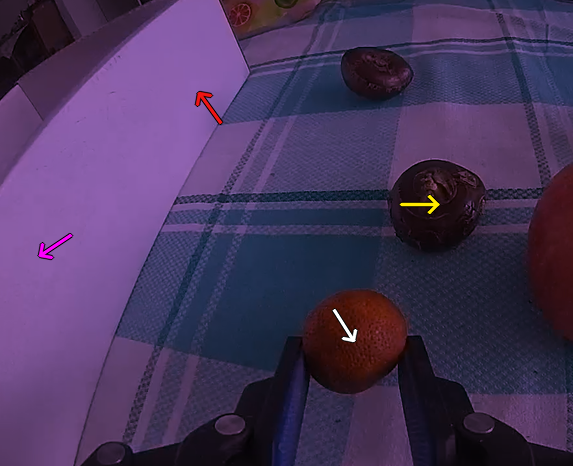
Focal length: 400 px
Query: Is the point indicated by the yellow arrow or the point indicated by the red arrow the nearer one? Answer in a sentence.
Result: The point indicated by the yellow arrow sits closer.
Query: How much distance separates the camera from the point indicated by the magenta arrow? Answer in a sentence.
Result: I'd say 6.3 inches.
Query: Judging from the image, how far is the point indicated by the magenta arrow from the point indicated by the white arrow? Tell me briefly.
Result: Close to 5.7 inches.
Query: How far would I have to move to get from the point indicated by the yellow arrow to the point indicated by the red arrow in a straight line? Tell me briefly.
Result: Estimated: 7.9 inches.
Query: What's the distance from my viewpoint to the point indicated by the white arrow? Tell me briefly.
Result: Somewhere near 4.3 inches.
